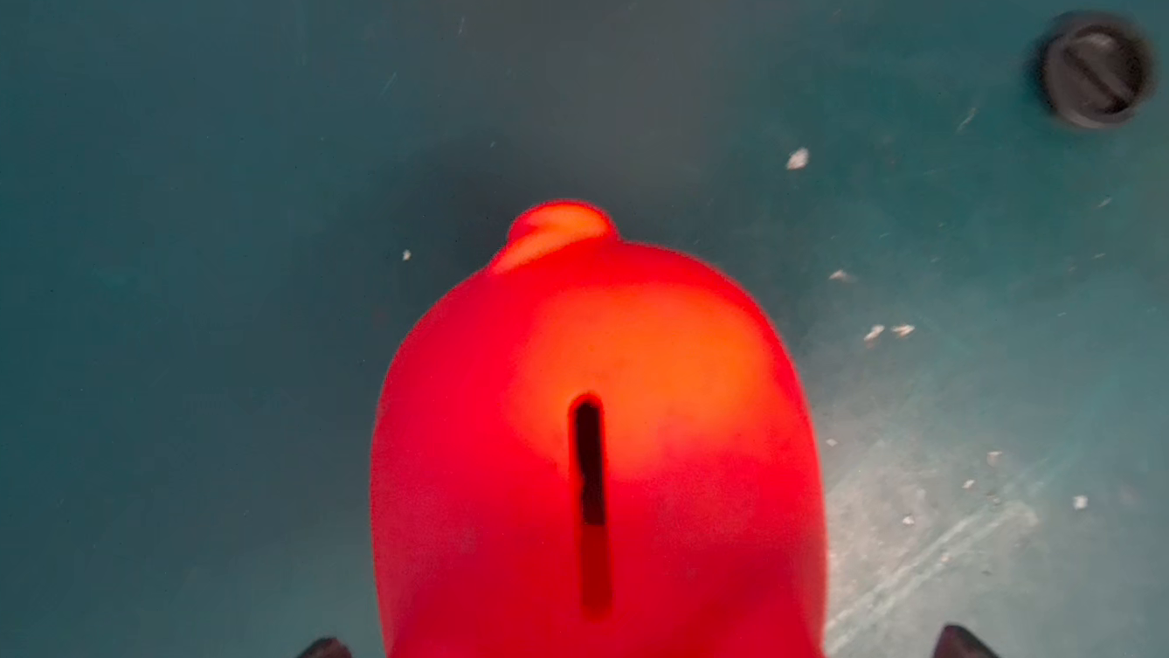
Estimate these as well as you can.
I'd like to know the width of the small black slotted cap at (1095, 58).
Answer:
4 cm
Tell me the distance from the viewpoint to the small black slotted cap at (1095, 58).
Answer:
19 cm
